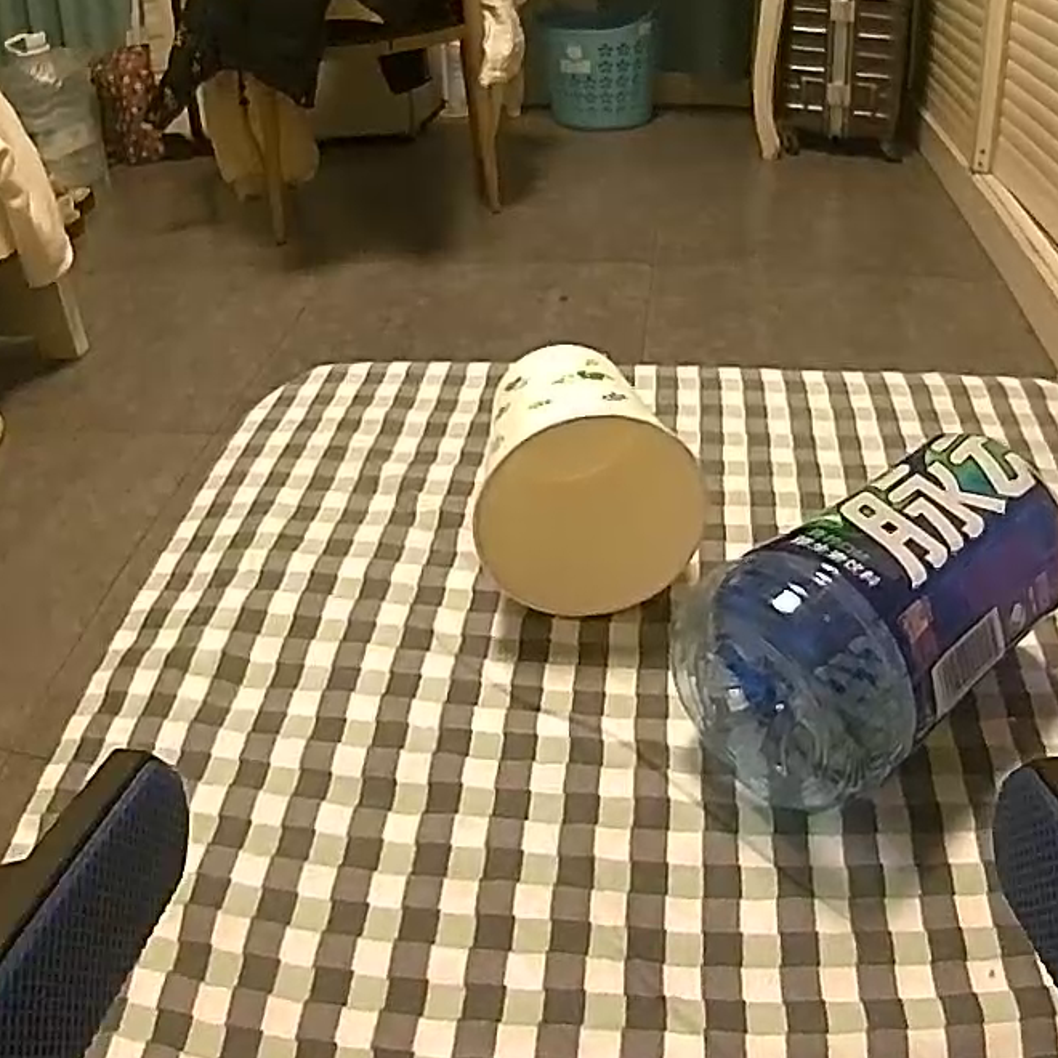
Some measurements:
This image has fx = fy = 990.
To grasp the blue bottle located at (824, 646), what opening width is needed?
Maybe 5.9 centimeters.
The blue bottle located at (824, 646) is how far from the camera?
About 22.6 centimeters from the camera.
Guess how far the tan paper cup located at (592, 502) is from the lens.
Roughly 29.8 centimeters from the viewpoint.
